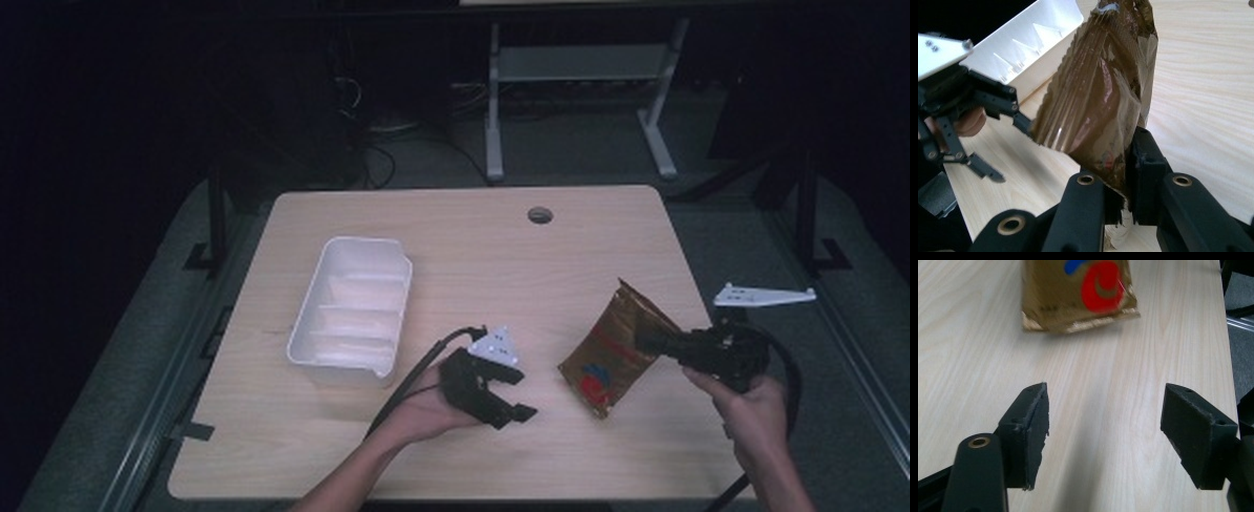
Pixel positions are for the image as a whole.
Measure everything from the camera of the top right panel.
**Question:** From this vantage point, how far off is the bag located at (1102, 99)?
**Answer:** 6.3 cm

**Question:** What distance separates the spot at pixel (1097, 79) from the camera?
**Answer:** 6.3 cm

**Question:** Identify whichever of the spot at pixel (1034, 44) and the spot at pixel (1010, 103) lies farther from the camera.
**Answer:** The spot at pixel (1034, 44)

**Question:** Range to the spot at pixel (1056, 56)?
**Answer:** 42.4 cm

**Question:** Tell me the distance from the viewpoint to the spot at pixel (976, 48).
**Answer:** 47.3 cm

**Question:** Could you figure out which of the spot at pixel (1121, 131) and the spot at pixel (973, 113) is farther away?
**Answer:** The spot at pixel (973, 113)

